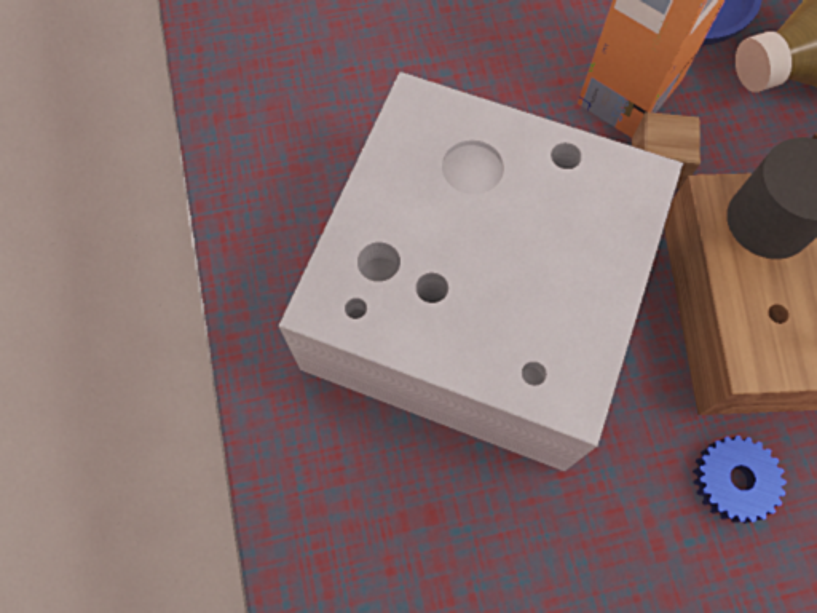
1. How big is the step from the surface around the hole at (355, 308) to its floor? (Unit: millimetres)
15
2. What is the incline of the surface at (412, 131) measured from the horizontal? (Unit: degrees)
0
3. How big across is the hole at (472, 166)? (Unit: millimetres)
30
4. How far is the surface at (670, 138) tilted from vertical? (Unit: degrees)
90
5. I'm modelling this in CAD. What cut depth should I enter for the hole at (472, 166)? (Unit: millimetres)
5
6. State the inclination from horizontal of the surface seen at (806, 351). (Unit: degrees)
0
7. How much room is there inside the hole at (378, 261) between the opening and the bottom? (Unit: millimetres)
18
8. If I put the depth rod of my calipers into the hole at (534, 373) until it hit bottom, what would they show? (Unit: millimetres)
10
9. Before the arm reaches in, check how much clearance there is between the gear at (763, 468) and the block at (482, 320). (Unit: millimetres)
60
